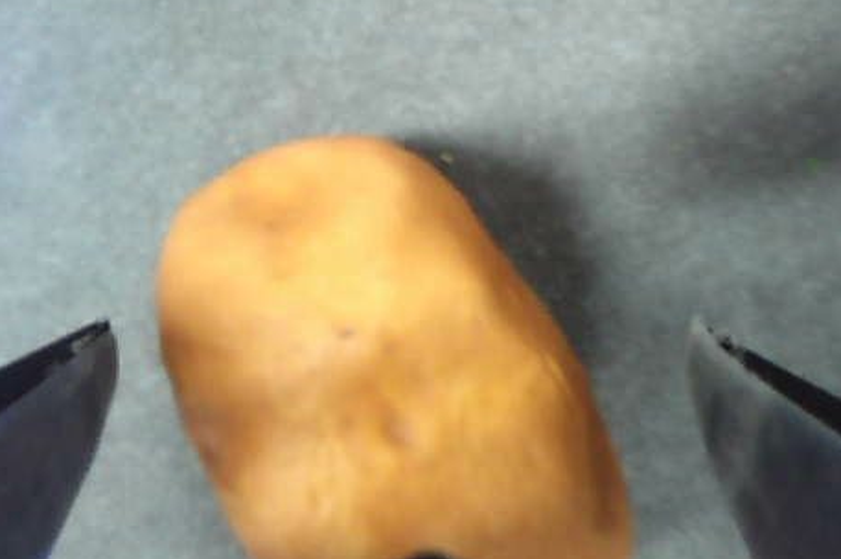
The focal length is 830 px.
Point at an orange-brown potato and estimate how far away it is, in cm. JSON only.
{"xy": [387, 398], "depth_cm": 10.4}
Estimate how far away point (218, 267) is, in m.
0.119
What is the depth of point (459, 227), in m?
0.122
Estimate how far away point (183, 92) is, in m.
0.159
